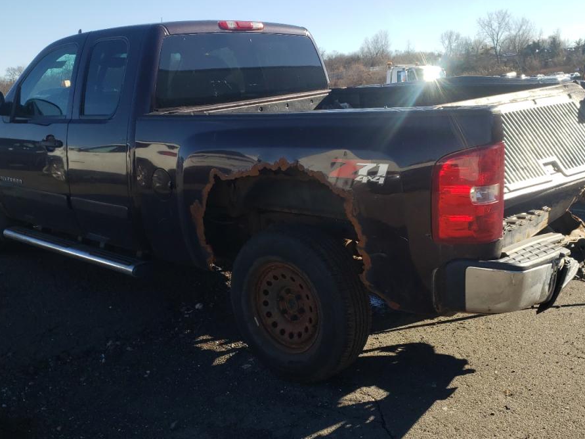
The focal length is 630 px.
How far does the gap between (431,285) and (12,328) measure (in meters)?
3.28

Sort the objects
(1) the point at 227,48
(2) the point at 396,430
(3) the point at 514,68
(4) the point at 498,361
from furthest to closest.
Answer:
(3) the point at 514,68
(1) the point at 227,48
(4) the point at 498,361
(2) the point at 396,430

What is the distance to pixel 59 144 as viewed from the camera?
5.00m

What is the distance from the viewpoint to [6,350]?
4367 mm

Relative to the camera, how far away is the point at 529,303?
3083mm

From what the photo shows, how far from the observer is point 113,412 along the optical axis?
3.52 metres

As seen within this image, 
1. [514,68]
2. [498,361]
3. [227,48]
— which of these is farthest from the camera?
[514,68]

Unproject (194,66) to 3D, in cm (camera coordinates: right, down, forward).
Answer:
(-74, -116, 472)

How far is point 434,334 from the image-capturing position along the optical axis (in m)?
4.38

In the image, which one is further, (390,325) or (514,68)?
(514,68)

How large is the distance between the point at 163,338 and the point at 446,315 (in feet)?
7.05

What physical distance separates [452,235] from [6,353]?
3.16 meters

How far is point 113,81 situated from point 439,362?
307cm

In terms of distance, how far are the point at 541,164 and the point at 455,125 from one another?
80cm

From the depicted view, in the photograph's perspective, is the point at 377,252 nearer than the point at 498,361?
Yes

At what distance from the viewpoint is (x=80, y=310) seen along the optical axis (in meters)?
5.05

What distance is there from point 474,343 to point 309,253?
150 centimetres

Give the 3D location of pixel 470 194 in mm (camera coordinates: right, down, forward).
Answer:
(822, -114, 2921)

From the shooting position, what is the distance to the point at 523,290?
2.99 metres

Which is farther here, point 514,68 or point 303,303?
point 514,68

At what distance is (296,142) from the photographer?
3.41m

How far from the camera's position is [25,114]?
5558 millimetres

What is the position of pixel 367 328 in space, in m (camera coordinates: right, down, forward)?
(0.41, 0.60, 3.49)
